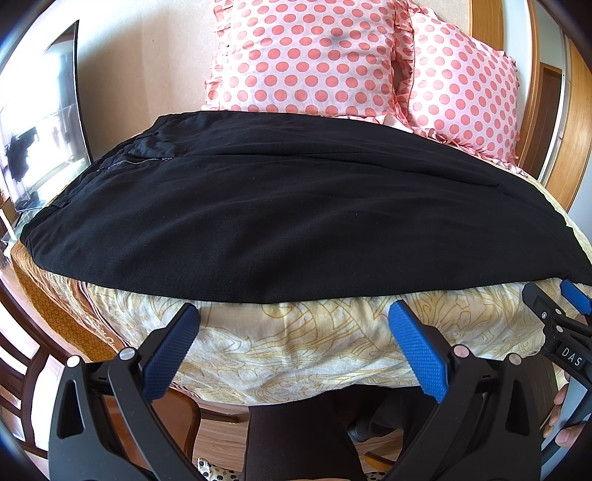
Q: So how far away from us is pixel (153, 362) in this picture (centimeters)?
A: 6.0 centimeters
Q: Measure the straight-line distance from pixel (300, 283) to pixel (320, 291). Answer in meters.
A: 0.012 meters
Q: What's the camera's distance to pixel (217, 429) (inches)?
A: 21.8 inches
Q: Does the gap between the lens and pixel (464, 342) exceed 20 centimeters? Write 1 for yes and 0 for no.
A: 0
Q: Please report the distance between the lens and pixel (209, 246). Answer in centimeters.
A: 13.2 centimeters
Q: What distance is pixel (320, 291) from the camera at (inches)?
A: 4.6 inches
